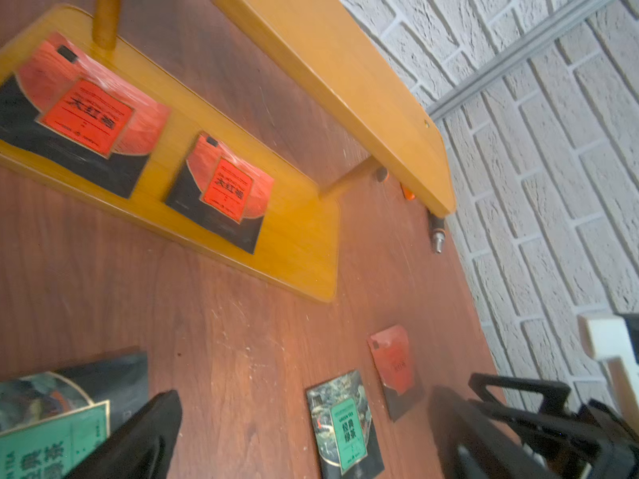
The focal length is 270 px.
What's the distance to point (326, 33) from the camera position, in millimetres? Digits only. 159
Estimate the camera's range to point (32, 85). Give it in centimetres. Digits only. 16.0
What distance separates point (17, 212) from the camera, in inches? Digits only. 5.8
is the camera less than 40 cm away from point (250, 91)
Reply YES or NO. YES
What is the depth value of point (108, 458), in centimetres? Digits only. 6.0
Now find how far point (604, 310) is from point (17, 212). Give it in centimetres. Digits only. 78.4
